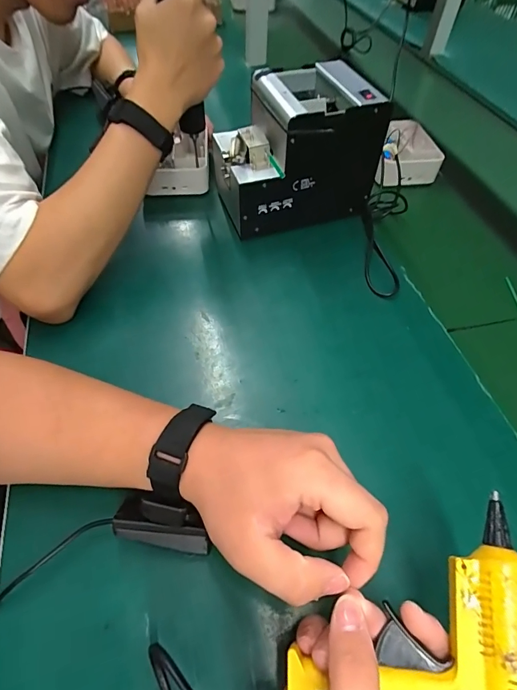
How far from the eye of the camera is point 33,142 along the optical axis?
23.24 inches

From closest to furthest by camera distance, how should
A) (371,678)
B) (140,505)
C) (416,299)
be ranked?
1. (371,678)
2. (140,505)
3. (416,299)

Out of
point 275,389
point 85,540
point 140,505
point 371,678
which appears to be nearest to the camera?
point 371,678

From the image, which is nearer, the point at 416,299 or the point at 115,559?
the point at 115,559

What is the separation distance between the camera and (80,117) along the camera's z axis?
706 mm

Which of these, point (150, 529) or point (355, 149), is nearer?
point (150, 529)

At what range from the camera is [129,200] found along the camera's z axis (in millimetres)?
396

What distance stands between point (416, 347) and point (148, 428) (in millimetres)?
277

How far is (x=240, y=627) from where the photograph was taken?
265mm

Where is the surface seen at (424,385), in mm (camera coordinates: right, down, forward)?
(160, 39, 372)

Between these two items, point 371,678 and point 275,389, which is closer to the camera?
point 371,678

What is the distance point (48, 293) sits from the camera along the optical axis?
0.38 meters

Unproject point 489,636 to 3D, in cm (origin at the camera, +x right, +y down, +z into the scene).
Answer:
(12.0, 15.0, 19.9)

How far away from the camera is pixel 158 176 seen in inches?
21.05

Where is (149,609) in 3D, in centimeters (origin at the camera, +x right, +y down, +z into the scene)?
(-7.7, 18.7, 27.3)

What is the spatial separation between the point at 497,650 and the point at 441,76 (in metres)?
1.17

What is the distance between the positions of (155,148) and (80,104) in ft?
1.51

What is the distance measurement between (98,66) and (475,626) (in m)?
0.93

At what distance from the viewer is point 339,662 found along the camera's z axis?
0.19 m

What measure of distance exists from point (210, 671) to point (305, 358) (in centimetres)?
25.9

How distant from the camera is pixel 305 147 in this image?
428 millimetres

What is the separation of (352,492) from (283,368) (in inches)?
7.18

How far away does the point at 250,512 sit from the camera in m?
0.23
